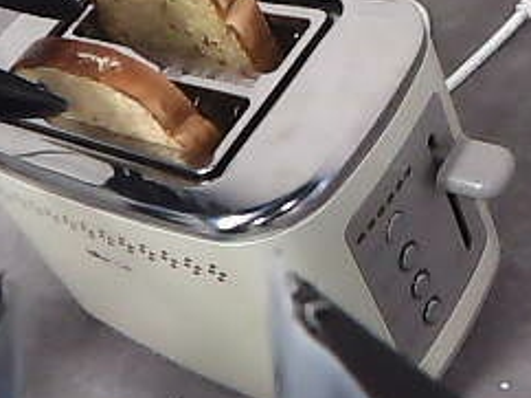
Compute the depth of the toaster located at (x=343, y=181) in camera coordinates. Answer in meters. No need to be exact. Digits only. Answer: 0.39
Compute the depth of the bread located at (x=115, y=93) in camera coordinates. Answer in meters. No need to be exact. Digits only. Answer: 0.43
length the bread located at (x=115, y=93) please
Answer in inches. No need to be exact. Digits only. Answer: 4
